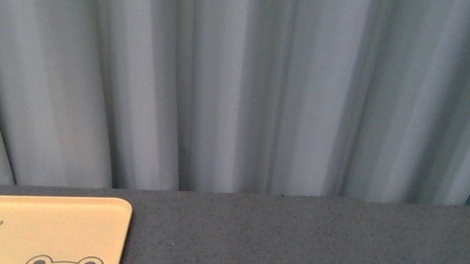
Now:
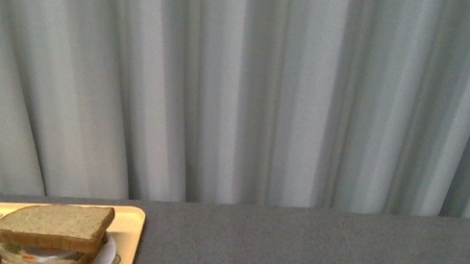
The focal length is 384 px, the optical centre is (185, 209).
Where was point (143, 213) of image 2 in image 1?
[130, 206]
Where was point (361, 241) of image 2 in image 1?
[384, 237]
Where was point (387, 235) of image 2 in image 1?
[413, 229]
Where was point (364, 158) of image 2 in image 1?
[385, 140]
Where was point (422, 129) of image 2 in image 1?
[453, 105]
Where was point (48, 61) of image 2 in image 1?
[9, 22]
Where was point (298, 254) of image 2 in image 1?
[313, 255]
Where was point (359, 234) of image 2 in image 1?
[381, 229]
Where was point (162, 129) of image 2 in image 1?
[151, 105]
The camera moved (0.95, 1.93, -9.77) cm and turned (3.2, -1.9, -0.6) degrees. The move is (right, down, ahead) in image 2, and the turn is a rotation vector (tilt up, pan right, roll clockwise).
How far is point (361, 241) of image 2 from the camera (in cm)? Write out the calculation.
In image 1: (384, 237)
Lens distortion: small
With the camera's turn undone = (384, 237) rotated by (-3.2, 1.9, 0.6) degrees = (401, 262)
Disparity in x = 401 - 361 = 40 px
Pixels from centre = 401 - 185 = 216 px
Depth = (focal length · move right - pixels from centre · move ahead) / disparity = (384 · 0.95 - 216 · (-9.77)) / 40 = (364.8 - (-2110.32)) / 40 = 2475.12 / 40 = 61.9 cm
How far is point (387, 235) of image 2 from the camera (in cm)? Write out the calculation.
In image 1: (413, 229)
Lens distortion: small
With the camera's turn undone = (413, 229) rotated by (-3.2, 1.9, 0.6) degrees = (431, 254)
Disparity in x = 431 - 387 = 44 px
Pixels from centre = 431 - 185 = 246 px
Depth = (focal length · move right - pixels from centre · move ahead) / disparity = (384 · 0.95 - 246 · (-9.77)) / 44 = (364.8 - (-2403.42)) / 44 = 2768.22 / 44 = 62.9 cm
